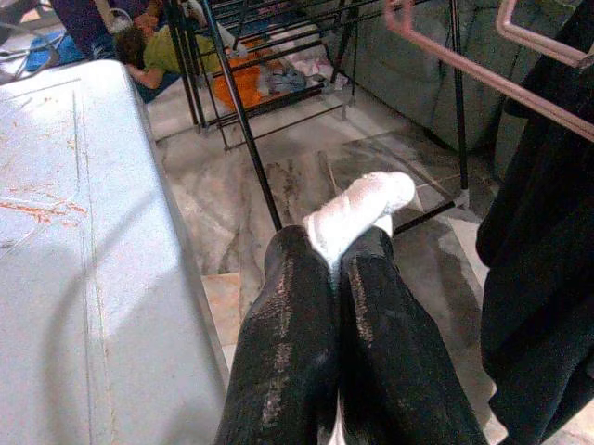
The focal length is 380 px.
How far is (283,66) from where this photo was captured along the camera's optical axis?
143.1 centimetres

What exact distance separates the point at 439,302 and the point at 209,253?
1.968 feet

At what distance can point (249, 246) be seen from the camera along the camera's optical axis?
1.036 metres

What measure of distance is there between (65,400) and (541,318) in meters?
0.502

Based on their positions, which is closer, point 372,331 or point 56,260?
point 372,331

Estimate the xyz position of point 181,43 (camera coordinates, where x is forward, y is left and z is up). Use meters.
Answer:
(1.003, 0.317, 0.480)

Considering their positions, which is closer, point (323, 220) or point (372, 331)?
point (372, 331)

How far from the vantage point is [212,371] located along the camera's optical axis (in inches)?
4.86

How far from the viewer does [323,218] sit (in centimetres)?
8.6

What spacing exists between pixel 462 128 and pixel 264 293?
0.989 metres

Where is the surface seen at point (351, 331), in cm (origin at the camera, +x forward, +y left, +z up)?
(6.5, -0.9, -1.9)

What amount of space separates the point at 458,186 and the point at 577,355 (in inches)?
30.52

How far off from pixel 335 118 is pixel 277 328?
1.396 m

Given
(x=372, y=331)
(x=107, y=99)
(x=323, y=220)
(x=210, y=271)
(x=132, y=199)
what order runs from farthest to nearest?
(x=210, y=271), (x=107, y=99), (x=132, y=199), (x=323, y=220), (x=372, y=331)

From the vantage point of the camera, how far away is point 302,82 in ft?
4.743

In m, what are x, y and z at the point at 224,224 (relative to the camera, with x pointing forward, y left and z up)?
(1.092, 0.219, -0.007)

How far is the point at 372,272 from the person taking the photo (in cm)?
7.1

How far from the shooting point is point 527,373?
47.8 cm

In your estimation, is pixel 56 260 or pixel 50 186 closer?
pixel 56 260

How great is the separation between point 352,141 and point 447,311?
66.8 cm

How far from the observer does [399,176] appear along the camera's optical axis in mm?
94

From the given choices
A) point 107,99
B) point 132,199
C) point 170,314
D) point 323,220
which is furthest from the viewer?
point 107,99

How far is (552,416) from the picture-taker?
0.479 metres
